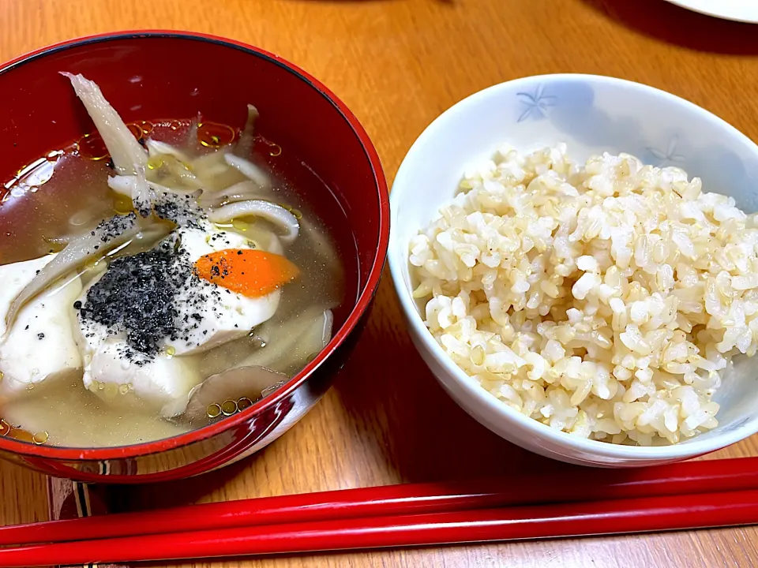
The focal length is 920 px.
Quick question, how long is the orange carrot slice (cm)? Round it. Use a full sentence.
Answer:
The physical length of the orange carrot slice comes to roughly 3 cm.
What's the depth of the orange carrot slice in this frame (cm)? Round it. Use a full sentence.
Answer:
The distance between the lens and the orange carrot slice is 25 cm.
